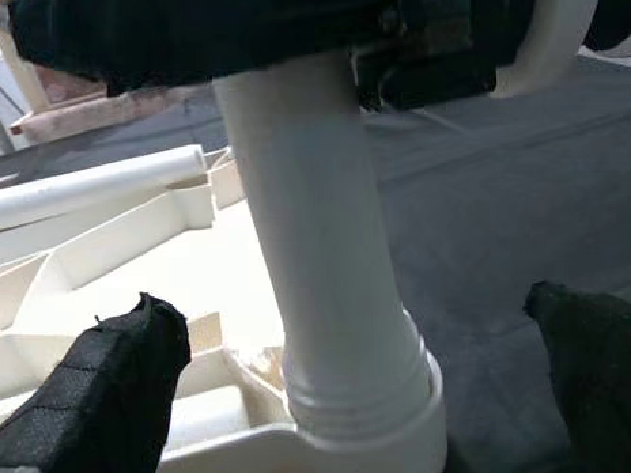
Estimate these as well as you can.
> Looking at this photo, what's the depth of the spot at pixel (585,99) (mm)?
477 millimetres.
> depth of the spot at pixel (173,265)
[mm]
353 millimetres.
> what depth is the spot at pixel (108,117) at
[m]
1.140 metres.
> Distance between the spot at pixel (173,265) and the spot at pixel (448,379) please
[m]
0.202 metres.
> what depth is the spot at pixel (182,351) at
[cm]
9.9 centimetres.
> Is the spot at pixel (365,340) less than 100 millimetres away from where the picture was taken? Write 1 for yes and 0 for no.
0
